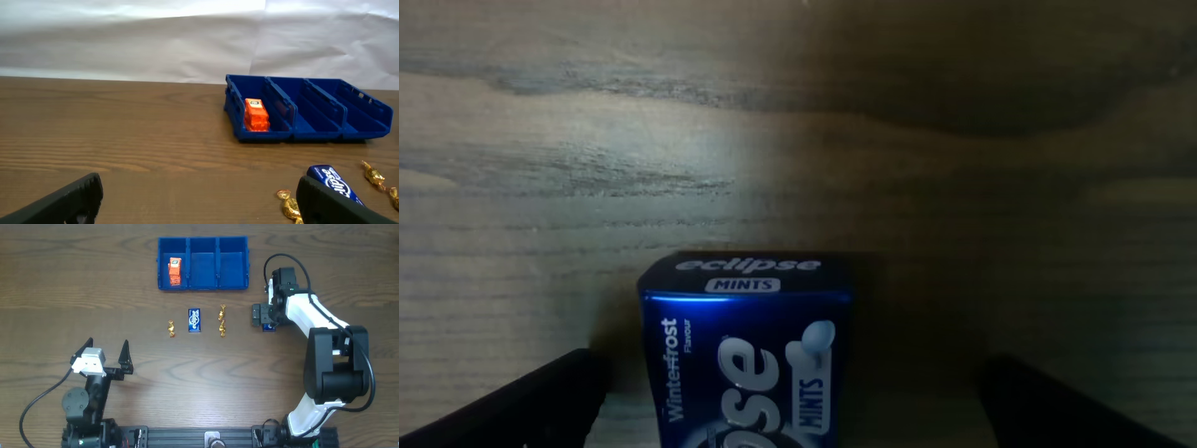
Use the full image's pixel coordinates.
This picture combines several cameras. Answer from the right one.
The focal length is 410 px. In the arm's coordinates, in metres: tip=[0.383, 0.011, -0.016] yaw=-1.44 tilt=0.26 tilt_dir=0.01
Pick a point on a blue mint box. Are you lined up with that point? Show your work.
Blue mint box: pixel (750, 355)
Where the gripper would land: (796, 352)
Error right in the image ≈ -0.009 m
Error up in the image ≈ 0.013 m
Image right, in the arm's axes = (cos(yaw), sin(yaw)) = (cos(-1.44), sin(-1.44)) = (0.130, -0.991)
Image up, in the arm's axes = (-sin(yaw), cos(yaw)) = (0.991, 0.130)
Move = error right · image right + error up · image up = -0.009 · (0.130, -0.991) + 0.013 · (0.991, 0.130) = (0.012, 0.011) m
New position = tip + move = (0.383, 0.011) + (0.012, 0.011) = (0.395, 0.022) m
Length of the move = √(0.012² + 0.011²) = 0.016 m
Lined up (within 0.02 m)? 0.016 < 0.02, so yes
